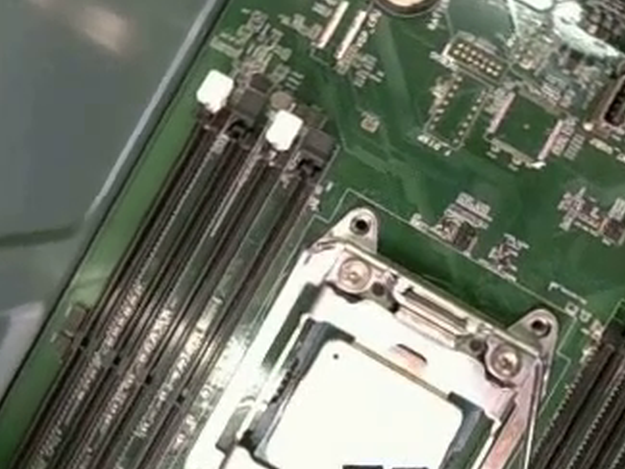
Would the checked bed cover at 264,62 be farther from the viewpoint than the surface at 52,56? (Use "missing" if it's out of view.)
missing
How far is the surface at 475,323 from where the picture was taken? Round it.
It's 8 in away.
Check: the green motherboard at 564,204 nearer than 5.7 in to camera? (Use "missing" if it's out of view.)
No.
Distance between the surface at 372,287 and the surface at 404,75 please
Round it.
I get 2 in.
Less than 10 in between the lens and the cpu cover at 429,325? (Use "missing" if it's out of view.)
Yes.
